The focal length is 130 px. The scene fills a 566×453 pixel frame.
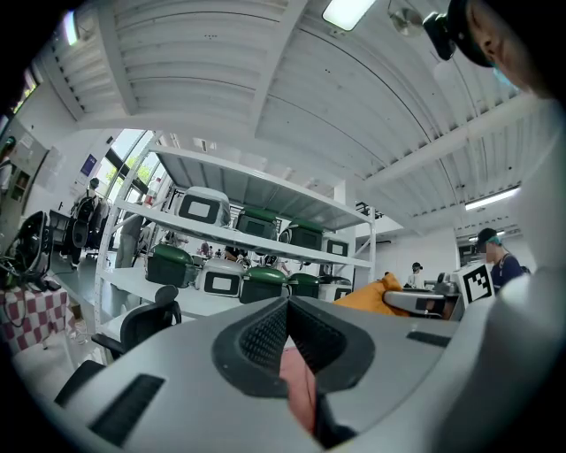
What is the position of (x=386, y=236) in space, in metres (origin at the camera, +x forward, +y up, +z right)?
(3.700, -0.319, 3.294)

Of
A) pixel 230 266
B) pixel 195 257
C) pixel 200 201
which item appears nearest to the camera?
pixel 200 201

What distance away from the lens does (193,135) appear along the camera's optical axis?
1.290m

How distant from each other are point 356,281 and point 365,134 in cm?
462.3

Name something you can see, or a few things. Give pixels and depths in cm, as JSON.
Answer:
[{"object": "pillow", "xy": [376, 295], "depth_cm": 19.2}]

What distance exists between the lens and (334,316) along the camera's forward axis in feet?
0.235

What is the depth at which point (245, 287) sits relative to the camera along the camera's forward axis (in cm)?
78.4

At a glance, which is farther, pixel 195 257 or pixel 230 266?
pixel 195 257

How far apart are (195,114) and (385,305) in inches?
87.97

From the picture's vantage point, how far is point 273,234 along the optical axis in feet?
3.100

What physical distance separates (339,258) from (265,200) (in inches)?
30.62

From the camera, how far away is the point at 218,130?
4.183 ft

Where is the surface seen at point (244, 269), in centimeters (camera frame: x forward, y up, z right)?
(91.0, -30.5, -28.8)

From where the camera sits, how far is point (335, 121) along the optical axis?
1.216m

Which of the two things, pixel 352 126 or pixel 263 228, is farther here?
pixel 352 126

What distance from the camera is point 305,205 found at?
3.712 ft

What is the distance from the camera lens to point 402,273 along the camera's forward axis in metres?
3.050

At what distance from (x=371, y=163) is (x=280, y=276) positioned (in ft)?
6.390
